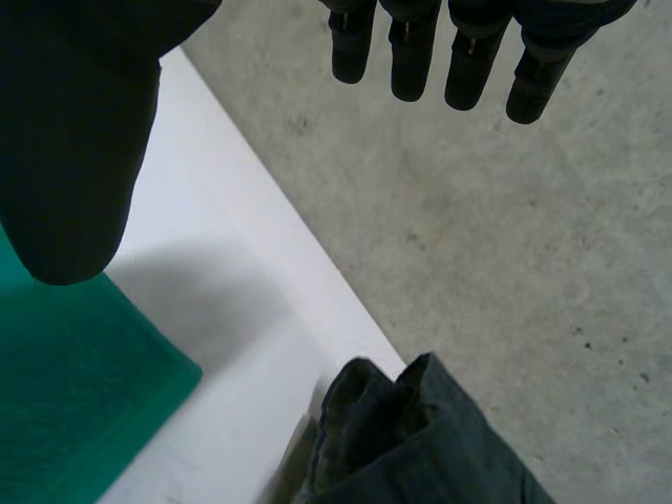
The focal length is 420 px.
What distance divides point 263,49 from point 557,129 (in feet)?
1.211

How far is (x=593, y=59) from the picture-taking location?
17.47 inches

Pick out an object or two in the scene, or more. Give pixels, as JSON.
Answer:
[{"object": "dark grey garment", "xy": [420, 441]}]

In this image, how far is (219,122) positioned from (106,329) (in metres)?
0.360

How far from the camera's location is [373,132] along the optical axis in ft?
1.694

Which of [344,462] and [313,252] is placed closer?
[344,462]

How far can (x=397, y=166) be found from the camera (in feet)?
1.698

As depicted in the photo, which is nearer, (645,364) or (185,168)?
(185,168)

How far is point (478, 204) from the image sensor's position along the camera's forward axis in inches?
19.83

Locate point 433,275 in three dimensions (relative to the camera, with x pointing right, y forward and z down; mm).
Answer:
(130, 536, 35)

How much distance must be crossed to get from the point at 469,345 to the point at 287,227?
284mm

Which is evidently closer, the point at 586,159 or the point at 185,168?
the point at 185,168

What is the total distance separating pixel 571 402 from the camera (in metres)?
0.526

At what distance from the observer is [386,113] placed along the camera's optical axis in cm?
50.7

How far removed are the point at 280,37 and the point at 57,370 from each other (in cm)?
46.9

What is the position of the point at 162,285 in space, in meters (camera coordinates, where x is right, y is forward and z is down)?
(-0.109, 0.264, 0.023)

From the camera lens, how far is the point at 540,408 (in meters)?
0.537

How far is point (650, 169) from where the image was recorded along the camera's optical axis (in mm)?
452
